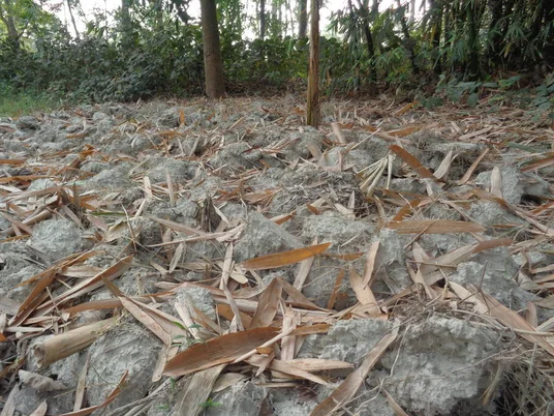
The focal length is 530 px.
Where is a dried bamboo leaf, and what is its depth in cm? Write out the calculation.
Location: (218, 351)
Opposite edges: (164, 369), (277, 329)
Size in the image = sqrt((277 - 164)^2 + (369 - 329)^2) = 120 px
True size: about 15.1 cm
Depth = focal length * true size / size in the image = 530 * 15.1 / 120 = 66.7 cm
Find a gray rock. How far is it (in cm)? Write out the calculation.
Location: (439, 365)
Opposite edges: (385, 386), (497, 344)
Size in the image = sqrt((497 - 385)^2 + (386 - 344)^2) = 120 px
True size: about 13.9 cm
Depth = focal length * true size / size in the image = 530 * 13.9 / 120 = 61.4 cm
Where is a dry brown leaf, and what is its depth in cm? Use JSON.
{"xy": [346, 387], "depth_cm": 61.5}
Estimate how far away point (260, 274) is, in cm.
84.6
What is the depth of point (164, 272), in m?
0.875
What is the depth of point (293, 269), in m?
0.837
